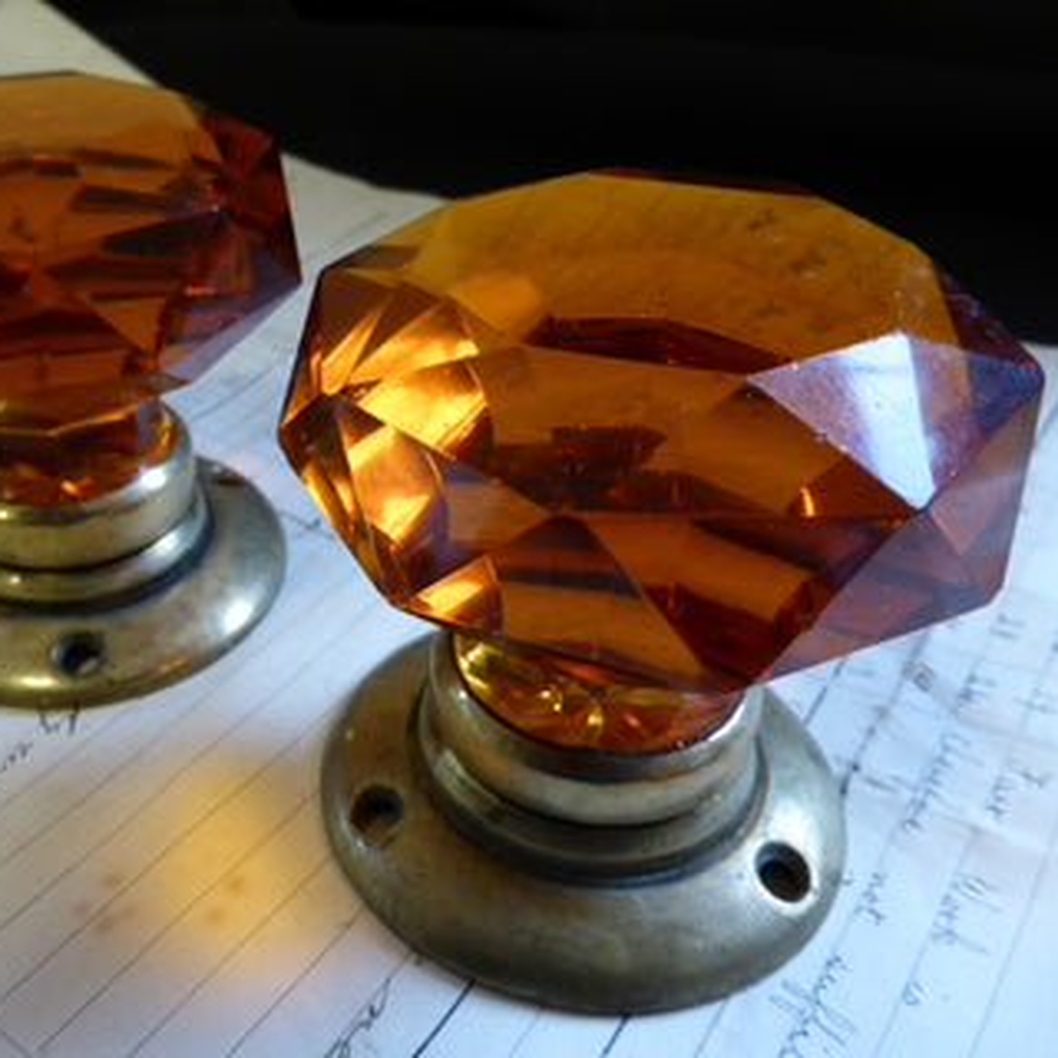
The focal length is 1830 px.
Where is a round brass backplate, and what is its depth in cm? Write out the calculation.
Pixel: (580, 914)
Endpoints: (328, 828), (824, 914)
Span in pixels = sqrt((824 - 328)^2 + (914 - 828)^2) = 503 px
Actual span: about 5.0 cm
Distance = focal length * actual span / span in pixels = 1830 * 5.0 / 503 = 18.2 cm
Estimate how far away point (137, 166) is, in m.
0.19
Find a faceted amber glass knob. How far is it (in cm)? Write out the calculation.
Pixel: (659, 431)
Endpoints: (289, 405), (1023, 464)
Span in pixels = sqrt((1023 - 289)^2 + (464 - 405)^2) = 736 px
Actual span: about 5.9 cm
Distance = focal length * actual span / span in pixels = 1830 * 5.9 / 736 = 14.7 cm
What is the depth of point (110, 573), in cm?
21.5
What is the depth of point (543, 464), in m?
0.14
